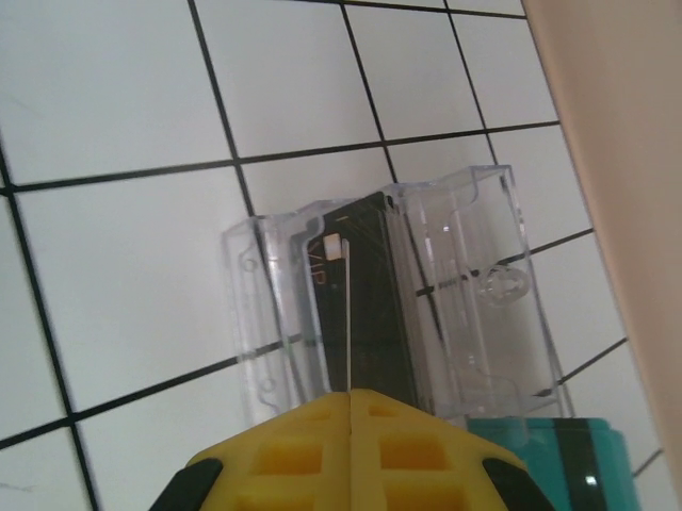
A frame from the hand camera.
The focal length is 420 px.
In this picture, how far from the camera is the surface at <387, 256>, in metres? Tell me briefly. Seen from the camera, the surface at <387, 256> lies at a depth of 0.174 metres.
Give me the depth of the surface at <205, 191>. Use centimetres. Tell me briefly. From the viewpoint of this photo, the surface at <205, 191> is 21.4 centimetres away.
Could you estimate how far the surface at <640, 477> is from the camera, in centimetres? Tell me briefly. Relative to the camera, the surface at <640, 477> sits at a depth of 34.1 centimetres.
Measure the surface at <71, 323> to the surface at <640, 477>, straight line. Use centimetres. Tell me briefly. The Euclidean distance from the surface at <71, 323> to the surface at <640, 477> measures 42.3 centimetres.
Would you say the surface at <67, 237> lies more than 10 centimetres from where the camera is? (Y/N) Y
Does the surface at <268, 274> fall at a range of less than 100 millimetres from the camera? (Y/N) N
